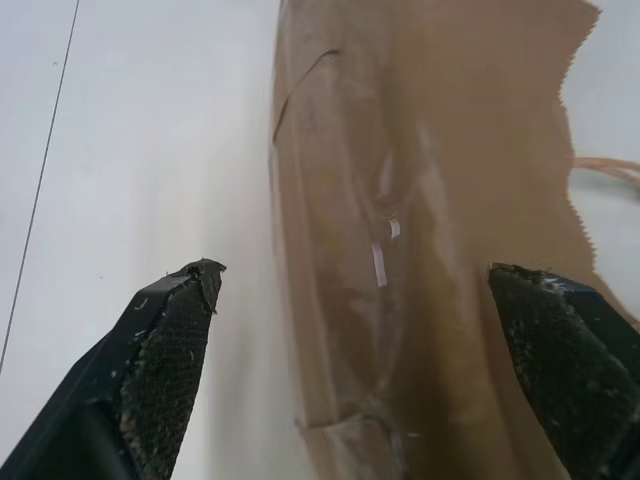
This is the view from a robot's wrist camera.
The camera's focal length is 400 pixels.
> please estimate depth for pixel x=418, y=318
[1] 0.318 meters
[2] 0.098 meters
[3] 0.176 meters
2
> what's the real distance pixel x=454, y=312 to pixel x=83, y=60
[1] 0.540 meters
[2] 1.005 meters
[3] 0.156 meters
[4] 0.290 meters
4
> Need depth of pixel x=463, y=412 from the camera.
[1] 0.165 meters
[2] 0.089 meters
2
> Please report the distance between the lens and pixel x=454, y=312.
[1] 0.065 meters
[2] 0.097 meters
2
